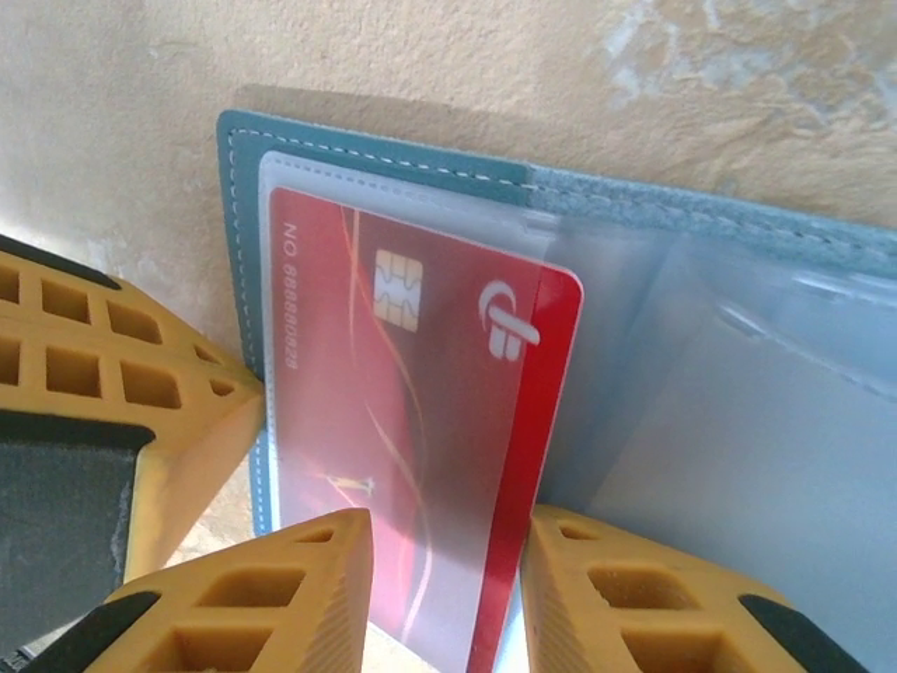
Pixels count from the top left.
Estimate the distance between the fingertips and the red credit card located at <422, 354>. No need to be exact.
~3 cm
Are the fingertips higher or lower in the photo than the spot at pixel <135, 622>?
higher
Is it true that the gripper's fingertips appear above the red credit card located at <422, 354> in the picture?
no
